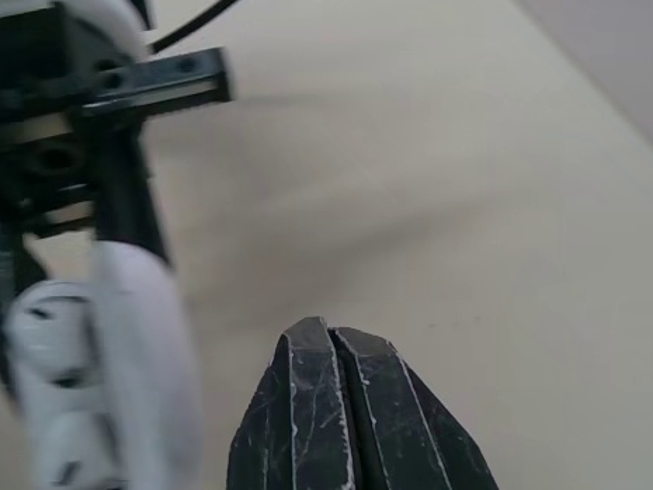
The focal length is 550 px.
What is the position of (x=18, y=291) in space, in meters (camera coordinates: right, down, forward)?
(-0.073, 0.011, 0.125)

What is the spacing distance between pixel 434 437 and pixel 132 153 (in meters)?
0.106

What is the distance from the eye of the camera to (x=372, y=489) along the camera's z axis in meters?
0.061

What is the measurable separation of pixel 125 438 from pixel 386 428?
0.186 ft

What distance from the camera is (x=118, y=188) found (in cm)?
13.2

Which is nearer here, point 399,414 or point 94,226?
point 399,414

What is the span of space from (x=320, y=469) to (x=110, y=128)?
0.365ft

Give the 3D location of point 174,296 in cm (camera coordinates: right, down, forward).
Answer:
(-3.2, 1.1, 11.3)

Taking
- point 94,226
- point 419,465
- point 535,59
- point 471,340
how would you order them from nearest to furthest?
point 419,465
point 94,226
point 471,340
point 535,59

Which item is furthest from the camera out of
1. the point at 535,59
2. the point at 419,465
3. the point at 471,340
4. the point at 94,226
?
the point at 535,59

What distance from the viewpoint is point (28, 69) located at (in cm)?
13.4

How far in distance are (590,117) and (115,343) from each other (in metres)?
0.271

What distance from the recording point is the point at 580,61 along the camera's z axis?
31.1cm

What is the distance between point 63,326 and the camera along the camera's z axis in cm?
10.5

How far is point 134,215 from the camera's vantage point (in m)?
0.129

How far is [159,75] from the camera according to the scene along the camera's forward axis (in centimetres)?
14.0

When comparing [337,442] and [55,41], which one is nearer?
[337,442]

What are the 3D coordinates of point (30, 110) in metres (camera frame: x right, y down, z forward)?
(-0.072, -0.033, 0.130)

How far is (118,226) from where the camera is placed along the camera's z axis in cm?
12.6

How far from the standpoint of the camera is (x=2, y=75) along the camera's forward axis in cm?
13.3

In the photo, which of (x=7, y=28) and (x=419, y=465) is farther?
(x=7, y=28)

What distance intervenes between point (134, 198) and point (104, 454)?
6.0 cm
